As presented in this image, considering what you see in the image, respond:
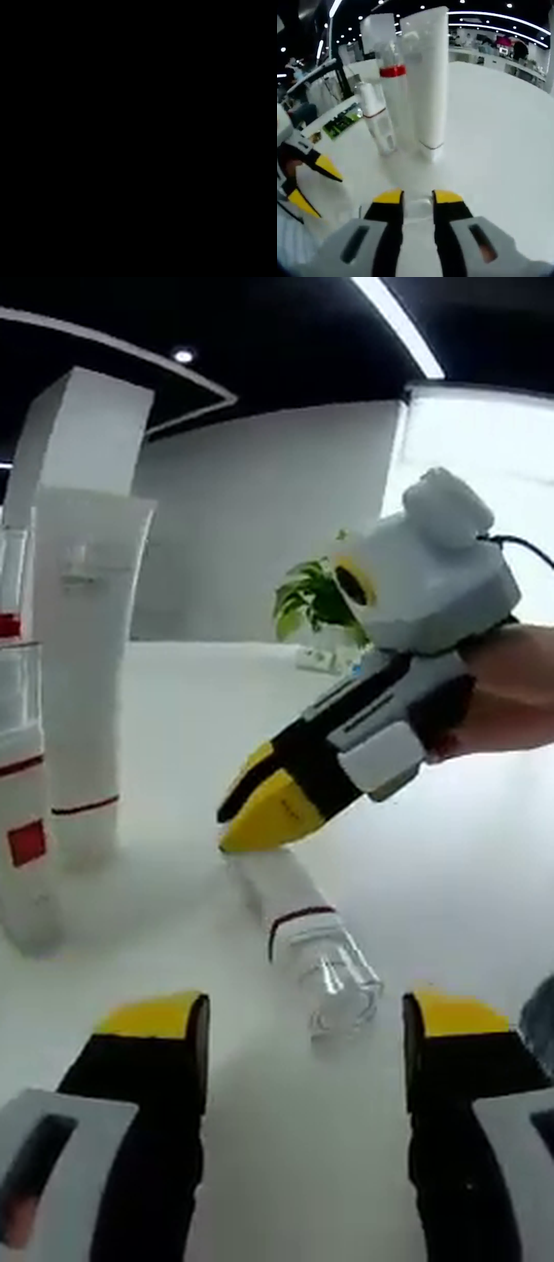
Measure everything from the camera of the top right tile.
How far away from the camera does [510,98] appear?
339 millimetres

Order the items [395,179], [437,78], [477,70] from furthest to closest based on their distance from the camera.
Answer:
[477,70] → [395,179] → [437,78]

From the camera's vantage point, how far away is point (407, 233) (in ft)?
0.37

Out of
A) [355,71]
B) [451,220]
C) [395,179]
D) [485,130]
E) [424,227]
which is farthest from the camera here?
[355,71]

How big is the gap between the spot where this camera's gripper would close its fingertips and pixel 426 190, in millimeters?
30

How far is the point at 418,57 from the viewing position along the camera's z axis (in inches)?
3.53

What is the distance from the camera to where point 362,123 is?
0.938 feet

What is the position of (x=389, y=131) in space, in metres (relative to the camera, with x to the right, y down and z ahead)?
(-0.039, -0.011, 0.175)

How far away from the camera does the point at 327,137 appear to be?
265 millimetres

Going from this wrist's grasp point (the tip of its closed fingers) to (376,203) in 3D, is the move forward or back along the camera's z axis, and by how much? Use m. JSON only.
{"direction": "back", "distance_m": 0.047}

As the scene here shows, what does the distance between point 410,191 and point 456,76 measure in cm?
55.4

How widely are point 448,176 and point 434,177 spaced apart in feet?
0.07

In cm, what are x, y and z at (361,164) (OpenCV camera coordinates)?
(-9.5, 4.5, 19.5)

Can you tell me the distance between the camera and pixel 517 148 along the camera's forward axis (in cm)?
17.9

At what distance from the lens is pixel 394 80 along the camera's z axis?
13.3 centimetres

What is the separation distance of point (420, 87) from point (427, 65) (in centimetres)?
2.5

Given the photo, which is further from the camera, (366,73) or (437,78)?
(366,73)

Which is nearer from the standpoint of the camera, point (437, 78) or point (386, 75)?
point (437, 78)

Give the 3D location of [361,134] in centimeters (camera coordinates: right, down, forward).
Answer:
(-12.2, -0.8, 25.2)

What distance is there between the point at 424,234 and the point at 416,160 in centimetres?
11.3

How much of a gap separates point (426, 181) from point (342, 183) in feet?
0.45

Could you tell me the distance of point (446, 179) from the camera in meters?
0.16

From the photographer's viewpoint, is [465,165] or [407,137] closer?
[465,165]

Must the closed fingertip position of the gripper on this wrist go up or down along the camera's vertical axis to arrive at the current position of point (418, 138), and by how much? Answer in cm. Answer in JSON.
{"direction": "up", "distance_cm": 5.5}

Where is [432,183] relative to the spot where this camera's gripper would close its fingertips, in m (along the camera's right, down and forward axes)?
(0.010, 0.009, 0.032)

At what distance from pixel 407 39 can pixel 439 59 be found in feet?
0.13

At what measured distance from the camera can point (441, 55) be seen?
8.0 centimetres
